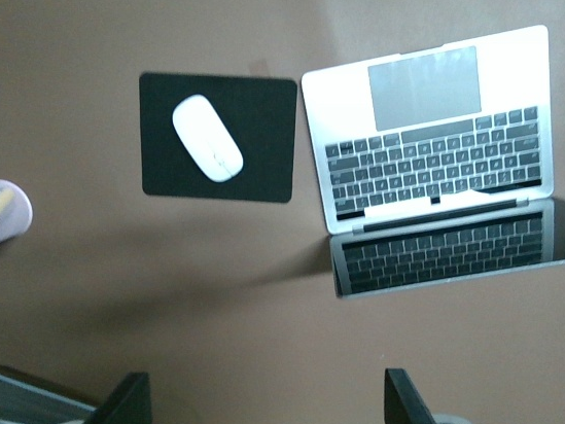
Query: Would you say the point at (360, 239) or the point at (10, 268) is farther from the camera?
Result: the point at (10, 268)
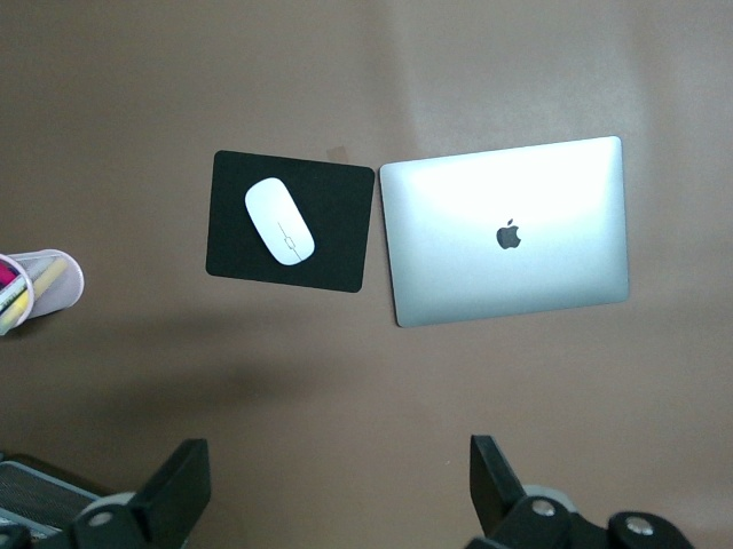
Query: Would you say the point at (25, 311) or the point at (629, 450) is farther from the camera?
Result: the point at (629, 450)
